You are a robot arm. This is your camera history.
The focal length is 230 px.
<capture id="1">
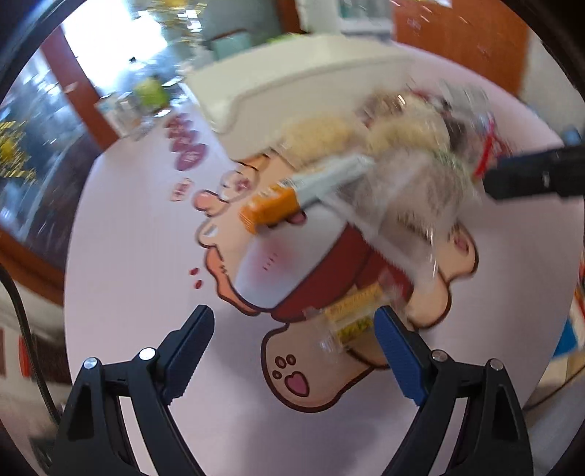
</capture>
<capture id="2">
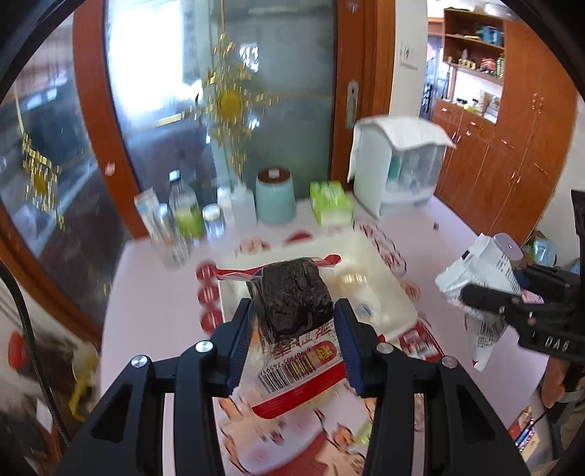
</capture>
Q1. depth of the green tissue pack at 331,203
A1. about 594 millimeters

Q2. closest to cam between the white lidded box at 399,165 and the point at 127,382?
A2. the point at 127,382

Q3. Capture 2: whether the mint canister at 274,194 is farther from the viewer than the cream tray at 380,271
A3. yes

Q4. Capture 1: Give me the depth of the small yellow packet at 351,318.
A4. about 133 millimeters

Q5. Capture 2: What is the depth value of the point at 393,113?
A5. about 585 millimeters

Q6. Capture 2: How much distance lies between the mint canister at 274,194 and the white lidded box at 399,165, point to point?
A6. about 348 millimeters

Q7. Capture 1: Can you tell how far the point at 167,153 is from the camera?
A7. about 312 millimeters

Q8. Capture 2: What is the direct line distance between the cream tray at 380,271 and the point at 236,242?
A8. about 373 millimeters

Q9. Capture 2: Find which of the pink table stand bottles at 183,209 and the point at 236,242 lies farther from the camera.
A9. the point at 236,242

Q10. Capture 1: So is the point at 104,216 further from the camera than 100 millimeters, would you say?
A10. yes

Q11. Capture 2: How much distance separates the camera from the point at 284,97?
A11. about 508 millimeters

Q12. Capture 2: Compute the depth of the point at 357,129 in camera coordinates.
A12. about 548 millimeters

